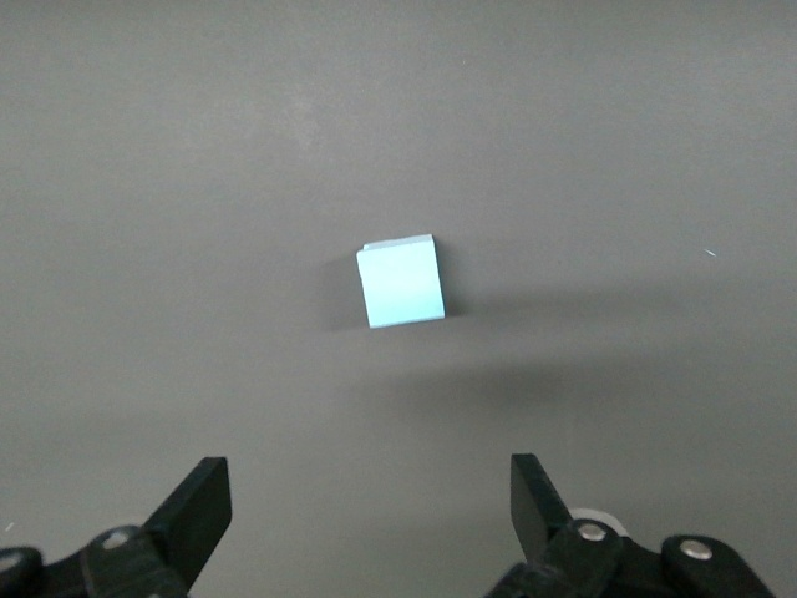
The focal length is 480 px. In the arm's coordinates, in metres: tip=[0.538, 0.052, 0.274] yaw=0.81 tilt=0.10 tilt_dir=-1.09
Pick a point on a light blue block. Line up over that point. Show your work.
Light blue block: pixel (401, 282)
Going straight down, the gripper lands at: (401, 317)
Offset right in the image: about 0.004 m
Offset up in the image: about 0.041 m
Image right, in the arm's axes = (cos(yaw), sin(yaw)) = (cos(0.81), sin(0.81)) = (0.689, 0.724)
Image up, in the arm's axes = (-sin(yaw), cos(yaw)) = (-0.724, 0.689)
Move = offset right * image right + offset up * image up = 0.004 * (0.689, 0.724) + 0.041 * (-0.724, 0.689) = (-0.027, 0.031) m
Target = tip + move = (0.538, 0.052) + (-0.027, 0.031) = (0.511, 0.083) m
Distance to move = sqrt((-0.027)^2 + 0.031^2) = 0.041 m
Lined up before moving (within 0.02 m)? 0.041 >= 0.02, so no
